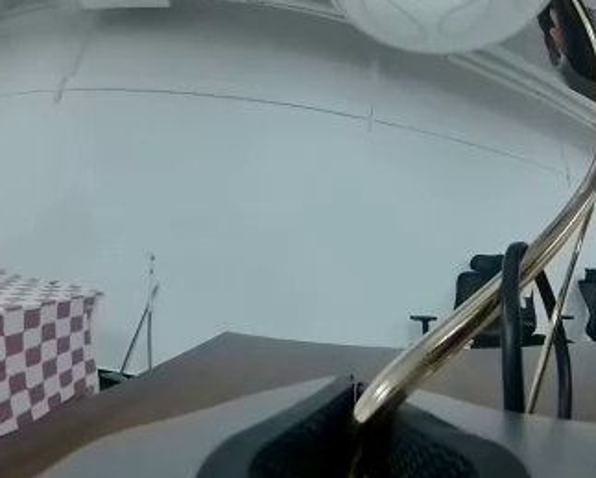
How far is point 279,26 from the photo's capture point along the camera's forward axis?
1.97 metres

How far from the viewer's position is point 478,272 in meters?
1.82

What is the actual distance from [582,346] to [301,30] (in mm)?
2643

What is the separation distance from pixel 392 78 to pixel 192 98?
1.57 m

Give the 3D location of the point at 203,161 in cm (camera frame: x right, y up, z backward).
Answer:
(-65.6, 52.4, -188.8)

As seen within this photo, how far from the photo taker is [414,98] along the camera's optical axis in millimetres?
2010

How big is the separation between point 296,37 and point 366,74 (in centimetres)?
64.9

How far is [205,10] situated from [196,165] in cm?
138.8

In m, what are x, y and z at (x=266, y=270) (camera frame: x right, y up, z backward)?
(-0.212, -0.209, -1.880)

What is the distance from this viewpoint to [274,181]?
1.91 m

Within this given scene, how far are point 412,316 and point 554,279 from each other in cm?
160.0

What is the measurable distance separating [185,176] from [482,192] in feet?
7.63

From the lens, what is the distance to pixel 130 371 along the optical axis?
5.880 feet

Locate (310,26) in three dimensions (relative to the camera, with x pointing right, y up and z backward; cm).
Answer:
(3.5, 176.1, -198.8)

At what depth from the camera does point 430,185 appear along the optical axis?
197.5 centimetres

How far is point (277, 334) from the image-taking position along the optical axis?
6.120ft

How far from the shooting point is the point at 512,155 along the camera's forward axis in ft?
6.72

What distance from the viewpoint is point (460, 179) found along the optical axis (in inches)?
78.51

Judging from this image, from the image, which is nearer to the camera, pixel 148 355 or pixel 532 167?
pixel 148 355
